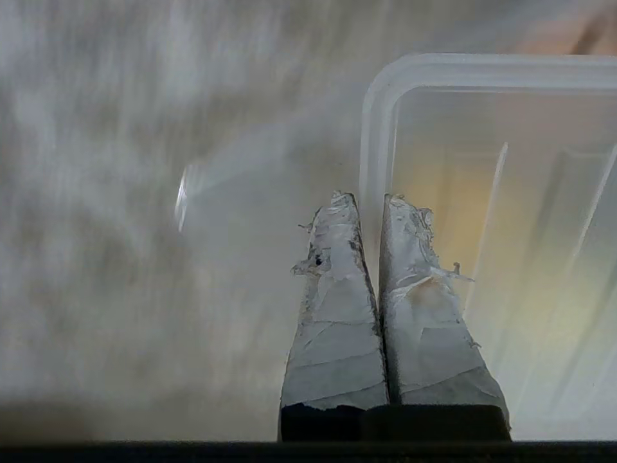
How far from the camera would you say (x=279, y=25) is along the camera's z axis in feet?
0.623

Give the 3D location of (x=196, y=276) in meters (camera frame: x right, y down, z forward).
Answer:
(-0.074, 0.030, 0.279)

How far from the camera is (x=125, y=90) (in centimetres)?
21.0

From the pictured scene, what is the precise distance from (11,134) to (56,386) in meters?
0.228

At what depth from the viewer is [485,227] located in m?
0.231

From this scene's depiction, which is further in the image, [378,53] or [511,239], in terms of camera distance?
[511,239]

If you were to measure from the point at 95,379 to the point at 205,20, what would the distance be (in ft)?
0.974

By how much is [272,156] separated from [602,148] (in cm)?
16.9

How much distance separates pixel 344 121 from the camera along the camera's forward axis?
0.214 m

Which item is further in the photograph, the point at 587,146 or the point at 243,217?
the point at 243,217

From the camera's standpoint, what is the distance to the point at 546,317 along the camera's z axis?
0.237 metres

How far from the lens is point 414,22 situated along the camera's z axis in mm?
186

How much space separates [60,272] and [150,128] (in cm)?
12.9

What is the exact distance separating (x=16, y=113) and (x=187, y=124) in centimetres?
8.6

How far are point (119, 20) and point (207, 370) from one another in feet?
0.829

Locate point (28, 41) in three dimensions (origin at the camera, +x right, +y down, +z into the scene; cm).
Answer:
(-12.9, -8.8, 19.9)

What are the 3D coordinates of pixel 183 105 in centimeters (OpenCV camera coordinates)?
(-6.3, -6.3, 21.3)

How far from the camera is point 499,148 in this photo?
0.667ft

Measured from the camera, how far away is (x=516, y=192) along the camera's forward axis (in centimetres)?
21.9

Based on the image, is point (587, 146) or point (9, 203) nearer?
point (587, 146)

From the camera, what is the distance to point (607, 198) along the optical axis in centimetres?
21.1
